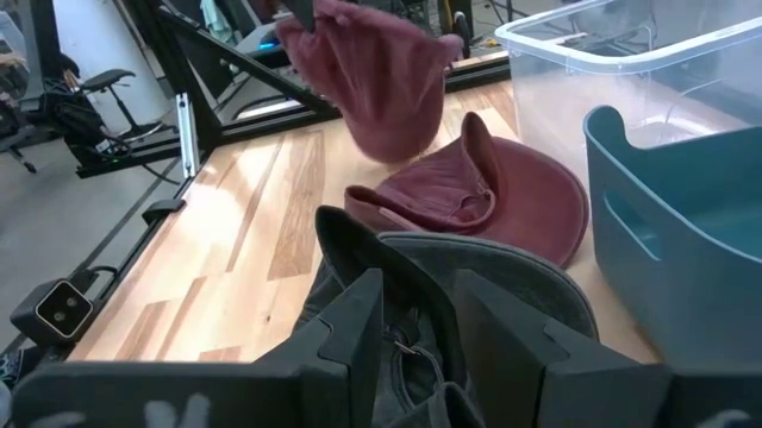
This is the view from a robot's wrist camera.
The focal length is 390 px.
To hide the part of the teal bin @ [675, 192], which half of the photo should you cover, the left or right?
right
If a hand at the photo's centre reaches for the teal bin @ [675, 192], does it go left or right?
right
